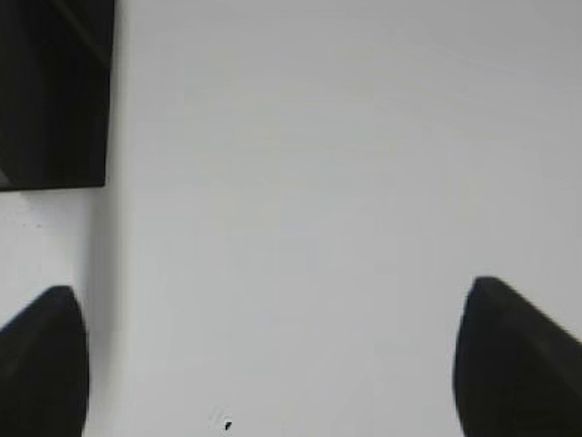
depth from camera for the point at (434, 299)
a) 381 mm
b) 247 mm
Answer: a)
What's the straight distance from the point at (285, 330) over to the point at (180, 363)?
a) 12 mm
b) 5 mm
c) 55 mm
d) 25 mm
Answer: c)
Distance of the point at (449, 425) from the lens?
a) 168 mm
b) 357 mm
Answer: b)
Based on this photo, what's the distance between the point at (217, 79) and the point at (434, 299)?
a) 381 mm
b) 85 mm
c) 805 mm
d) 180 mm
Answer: d)
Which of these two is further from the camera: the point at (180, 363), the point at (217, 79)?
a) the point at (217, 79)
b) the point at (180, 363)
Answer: a)
